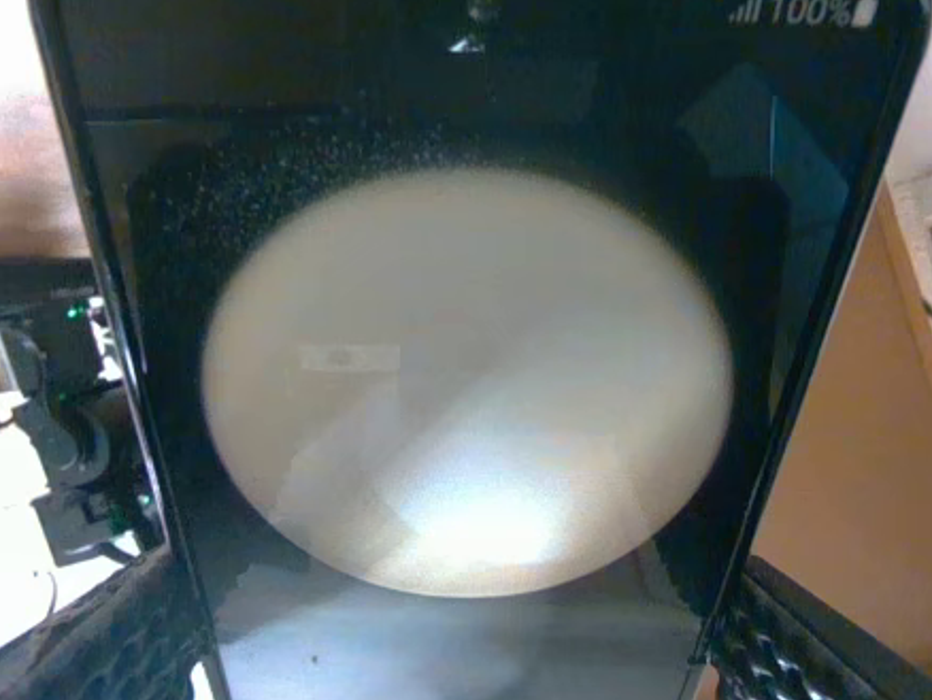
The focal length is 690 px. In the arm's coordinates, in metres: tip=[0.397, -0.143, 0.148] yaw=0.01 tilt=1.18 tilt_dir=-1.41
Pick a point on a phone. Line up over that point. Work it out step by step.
Phone: pixel (309, 105)
Spot straight below the gripper: (462, 587)
Offset right in the picture ~ 0.006 m (measured parallel to the ground, though from here the point appears left of the landing spot)
Offset up in the picture ~ 0.034 m
Picture right, in the arm's axes = (cos(yaw), sin(yaw)) = (cos(0.01), sin(0.01)) = (1.000, 0.010)
Picture up, in the arm's axes = (-sin(yaw), cos(yaw)) = (-0.010, 1.000)
Move = offset right * picture right + offset up * picture up = 0.006 * (1.000, 0.010) + 0.034 * (-0.010, 1.000) = (0.006, 0.034) m
Goal = tip + move = (0.397, -0.143) + (0.006, 0.034) = (0.403, -0.109) m
Length of the move = sqrt(0.006**2 + 0.034**2) = 0.035 m
Lined up before the move (within 0.02 m)? 0.035 >= 0.02, so no
